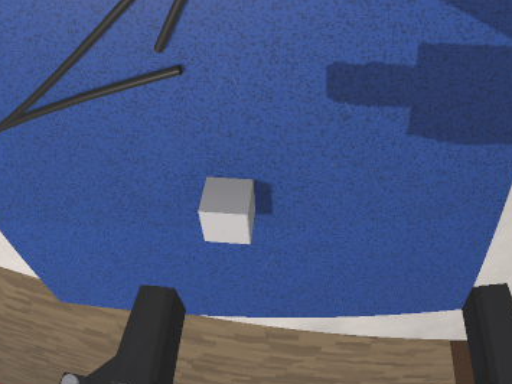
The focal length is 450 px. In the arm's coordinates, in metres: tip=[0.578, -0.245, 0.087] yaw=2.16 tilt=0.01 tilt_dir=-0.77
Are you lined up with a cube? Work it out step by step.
Cube: at (227, 210)
Going straight down, the gripper lands at: (324, 58)
Offset right in the picture ≈ -0.056 m
Offset up in the picture ≈ -0.083 m
Picture right, in the arm's axes = (cos(yaw), sin(yaw)) = (cos(2.16), sin(2.16)) = (-0.556, 0.831)
Picture up, in the arm's axes = (-sin(yaw), cos(yaw)) = (-0.831, -0.556)
Move = offset right × picture right + offset up × picture up = -0.056 × (-0.556, 0.831) + (-0.083) × (-0.831, -0.556) = (0.100, 0.000) m
Target = tip + move = (0.578, -0.245) + (0.100, 0.000) = (0.678, -0.245) m
Length of the move = √(0.100² + 0.000²) = 0.100 m
Lined up (within 0.02 m)? 0.100 ≥ 0.02, so no
